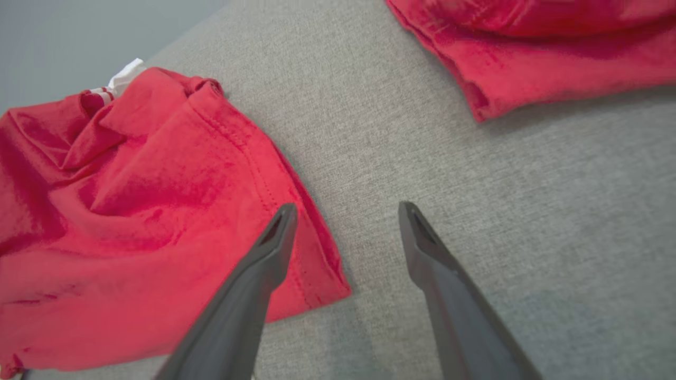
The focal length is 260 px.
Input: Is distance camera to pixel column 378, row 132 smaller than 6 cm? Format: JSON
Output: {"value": false}
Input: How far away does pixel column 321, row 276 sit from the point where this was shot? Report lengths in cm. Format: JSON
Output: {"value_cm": 11.3}
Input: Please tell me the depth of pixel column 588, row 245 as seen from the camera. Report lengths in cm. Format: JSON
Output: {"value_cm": 8.8}
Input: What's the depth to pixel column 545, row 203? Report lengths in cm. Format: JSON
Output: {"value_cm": 9.7}
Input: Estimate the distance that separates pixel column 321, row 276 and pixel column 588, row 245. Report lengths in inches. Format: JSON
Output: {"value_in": 3.9}
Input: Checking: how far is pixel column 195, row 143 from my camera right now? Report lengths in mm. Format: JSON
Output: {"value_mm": 147}
